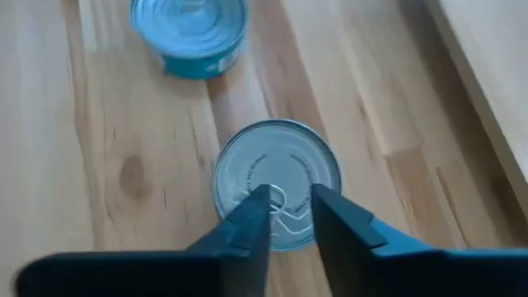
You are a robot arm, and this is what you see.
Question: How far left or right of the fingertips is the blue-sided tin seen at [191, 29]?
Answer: Left by 6.8 centimeters.

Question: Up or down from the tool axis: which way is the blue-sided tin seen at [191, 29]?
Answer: Up.

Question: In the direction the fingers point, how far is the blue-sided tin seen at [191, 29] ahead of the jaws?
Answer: Approx. 11.8 centimeters.

